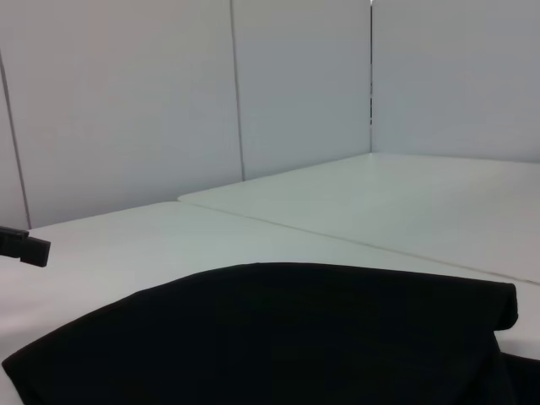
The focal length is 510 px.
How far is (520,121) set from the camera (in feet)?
3.336

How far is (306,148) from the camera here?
112.0 cm

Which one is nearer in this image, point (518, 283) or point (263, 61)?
point (518, 283)

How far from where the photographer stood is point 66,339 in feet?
1.278

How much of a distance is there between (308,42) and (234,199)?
1.365 feet

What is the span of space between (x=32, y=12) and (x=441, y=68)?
0.791 metres

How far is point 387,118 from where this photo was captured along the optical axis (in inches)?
47.81

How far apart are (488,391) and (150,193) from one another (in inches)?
27.54

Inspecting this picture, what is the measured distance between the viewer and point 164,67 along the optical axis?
0.872 metres

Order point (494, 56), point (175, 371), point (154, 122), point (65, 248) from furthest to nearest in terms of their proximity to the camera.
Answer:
point (494, 56) → point (154, 122) → point (65, 248) → point (175, 371)

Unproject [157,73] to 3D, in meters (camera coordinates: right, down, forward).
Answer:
(-0.198, -0.219, 0.865)

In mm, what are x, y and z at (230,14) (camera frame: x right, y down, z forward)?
(-81, -344, 938)

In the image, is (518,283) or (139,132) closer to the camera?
(518,283)

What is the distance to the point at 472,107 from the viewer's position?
3.524 ft

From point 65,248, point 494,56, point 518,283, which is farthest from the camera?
point 494,56

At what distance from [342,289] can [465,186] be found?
514 mm

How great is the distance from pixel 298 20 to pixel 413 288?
0.768 metres

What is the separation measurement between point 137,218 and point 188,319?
382mm

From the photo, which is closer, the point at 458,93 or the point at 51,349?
the point at 51,349

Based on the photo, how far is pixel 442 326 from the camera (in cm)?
36.4

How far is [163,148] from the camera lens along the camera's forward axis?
89.6 centimetres

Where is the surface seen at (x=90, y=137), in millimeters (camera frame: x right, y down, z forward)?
(-291, -105, 812)

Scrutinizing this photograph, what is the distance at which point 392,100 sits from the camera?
3.921 feet
